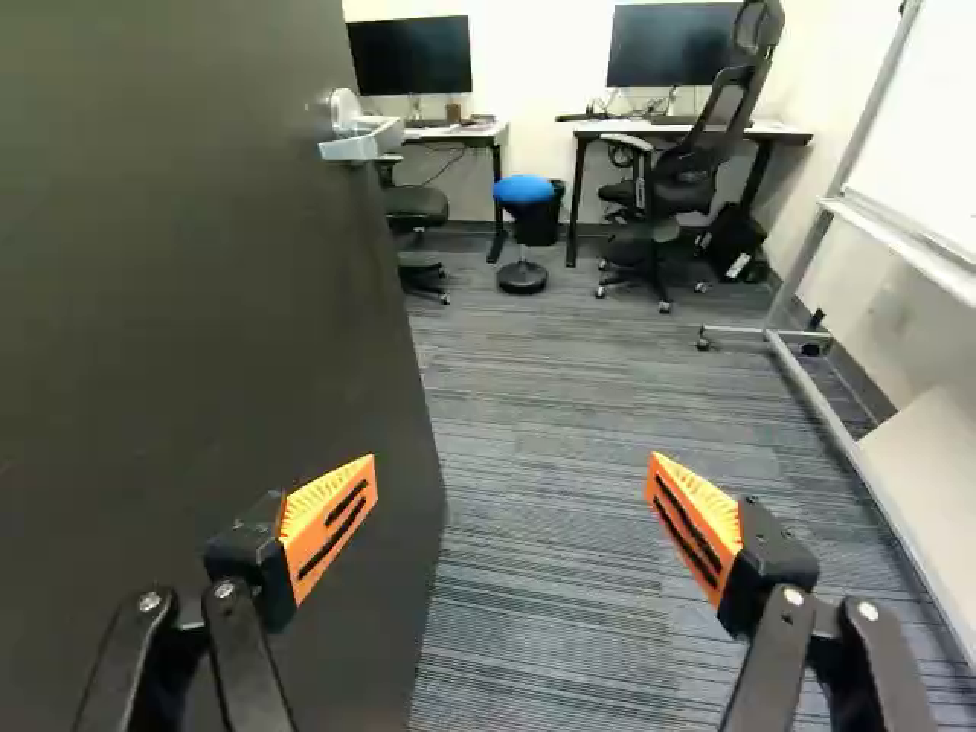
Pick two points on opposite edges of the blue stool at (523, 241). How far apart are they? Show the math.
Actual size ≈ 60.1 cm
Endpoints: (523, 176), (523, 293)
Size in pixels = 293 − 176 = 117 px
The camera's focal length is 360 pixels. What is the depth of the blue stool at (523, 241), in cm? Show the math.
Distance from the camera = focal length × actual size / size in pixels = 360 × 60.1 / 117 = 184.9 cm
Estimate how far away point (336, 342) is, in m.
0.440
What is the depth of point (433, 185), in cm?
279.4
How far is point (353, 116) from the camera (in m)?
0.451
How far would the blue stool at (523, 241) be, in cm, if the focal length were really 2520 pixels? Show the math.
Distance from the camera = focal length × actual size / size in pixels = 2520 × 60.1 / 117 = 1294.5 cm
